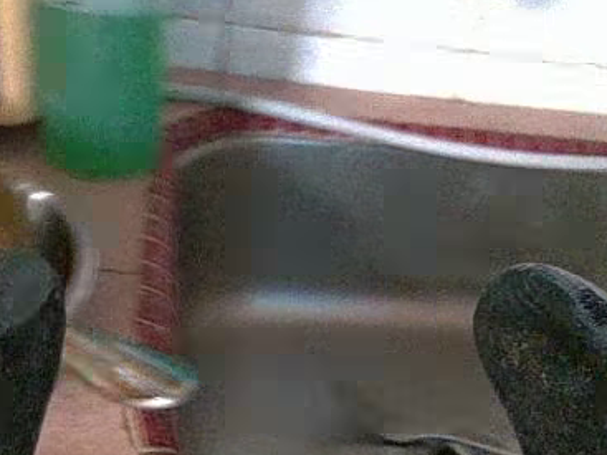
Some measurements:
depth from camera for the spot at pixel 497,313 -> 101 millimetres
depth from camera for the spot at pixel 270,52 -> 500 millimetres
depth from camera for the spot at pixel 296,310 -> 495 millimetres
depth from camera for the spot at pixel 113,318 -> 238 millimetres
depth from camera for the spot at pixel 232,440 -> 399 millimetres
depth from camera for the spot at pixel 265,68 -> 506 millimetres
